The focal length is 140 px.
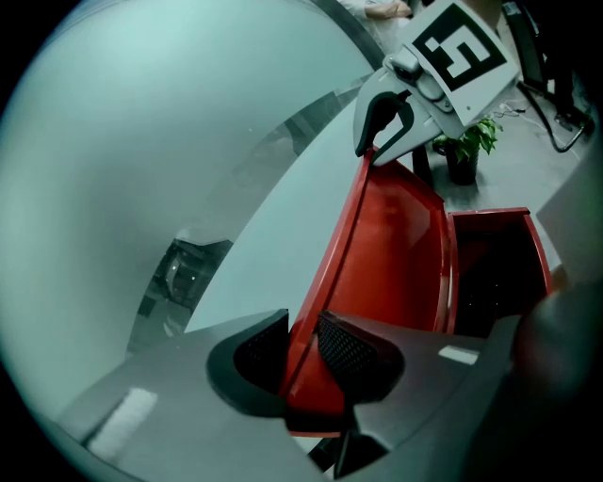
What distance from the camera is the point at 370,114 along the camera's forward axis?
127mm

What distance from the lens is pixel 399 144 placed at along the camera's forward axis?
0.418 feet

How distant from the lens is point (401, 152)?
131 millimetres

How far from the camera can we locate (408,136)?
0.12 meters

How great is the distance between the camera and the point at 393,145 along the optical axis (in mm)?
134
